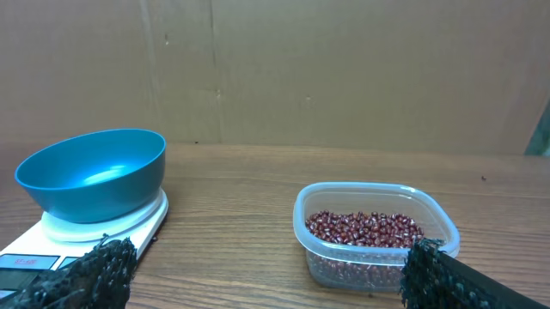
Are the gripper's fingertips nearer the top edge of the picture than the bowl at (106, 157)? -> no
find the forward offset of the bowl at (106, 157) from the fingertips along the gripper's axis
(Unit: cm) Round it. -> 31
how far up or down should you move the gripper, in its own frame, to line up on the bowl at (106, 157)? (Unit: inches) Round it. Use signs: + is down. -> 4
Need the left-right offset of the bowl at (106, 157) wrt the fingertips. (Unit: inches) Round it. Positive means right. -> -10
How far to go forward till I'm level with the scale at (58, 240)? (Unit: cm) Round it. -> 18
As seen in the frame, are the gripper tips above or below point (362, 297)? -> above
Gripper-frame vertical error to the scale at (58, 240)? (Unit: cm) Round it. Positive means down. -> 15
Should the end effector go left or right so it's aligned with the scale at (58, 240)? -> left
